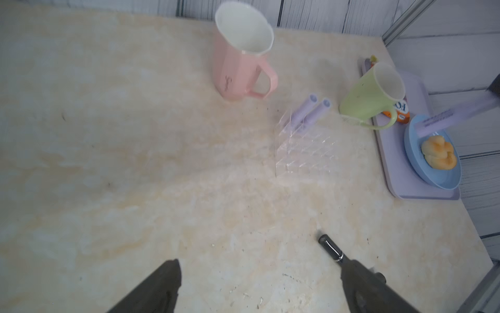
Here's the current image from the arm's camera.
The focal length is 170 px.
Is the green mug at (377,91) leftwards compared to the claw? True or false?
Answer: false
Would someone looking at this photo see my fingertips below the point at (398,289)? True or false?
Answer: False.
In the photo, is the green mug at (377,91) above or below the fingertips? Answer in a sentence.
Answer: In the photo, the green mug at (377,91) is above the fingertips.
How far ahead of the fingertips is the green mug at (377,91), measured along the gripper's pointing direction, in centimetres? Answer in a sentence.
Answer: The gripper's remaining advance to be level with the green mug at (377,91) is 28.0 cm.
